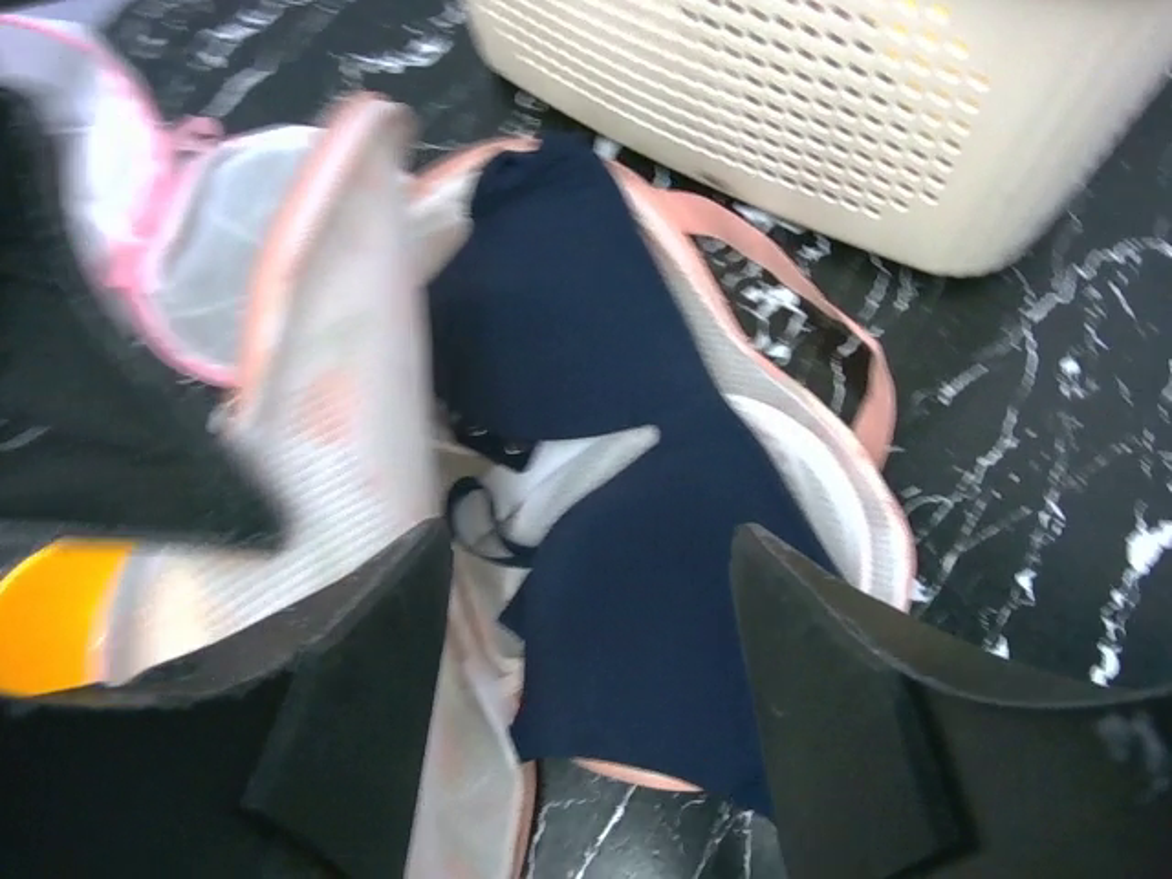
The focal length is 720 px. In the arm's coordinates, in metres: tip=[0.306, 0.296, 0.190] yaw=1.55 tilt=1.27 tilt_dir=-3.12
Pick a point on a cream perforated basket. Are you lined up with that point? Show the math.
Cream perforated basket: at (925, 132)
Going straight down, the gripper lands at: (646, 637)
Offset right in the picture ≈ 0.119 m
Offset up in the picture ≈ 0.176 m
Picture right, in the arm's axes = (cos(yaw), sin(yaw)) = (cos(1.55), sin(1.55)) = (0.021, 1.000)
Picture up, in the arm's axes = (-sin(yaw), cos(yaw)) = (-1.000, 0.021)
Move = offset right × picture right + offset up × picture up = 0.119 × (0.021, 1.000) + 0.176 × (-1.000, 0.021) = (-0.174, 0.123) m
Target = tip + move = (0.306, 0.296) + (-0.174, 0.123) = (0.132, 0.419) m
Distance to move = √((-0.174)² + 0.123²) = 0.213 m
Lined up (within 0.02 m)? 0.213 ≥ 0.02, so no
